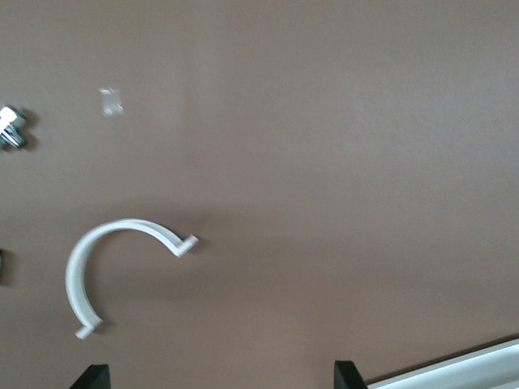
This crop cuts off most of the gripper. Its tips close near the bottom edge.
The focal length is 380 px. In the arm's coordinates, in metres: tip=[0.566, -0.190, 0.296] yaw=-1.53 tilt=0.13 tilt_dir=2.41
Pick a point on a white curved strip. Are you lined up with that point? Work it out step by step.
White curved strip: at (90, 320)
Where the gripper would land: (262, 233)
Error right in the image ≈ -0.219 m
Error up in the image ≈ -0.108 m
Image right, in the arm's axes = (cos(yaw), sin(yaw)) = (cos(-1.53), sin(-1.53)) = (0.041, -0.999)
Image up, in the arm's axes = (-sin(yaw), cos(yaw)) = (0.999, 0.041)
Move = error right · image right + error up · image up = -0.219 · (0.041, -0.999) + (-0.108) · (0.999, 0.041) = (-0.117, 0.214) m
New position = tip + move = (0.566, -0.190) + (-0.117, 0.214) = (0.449, 0.024) m
Length of the move = √((-0.117)² + 0.214²) = 0.244 m
Lined up (within 0.02 m)? 0.244 ≥ 0.02, so no
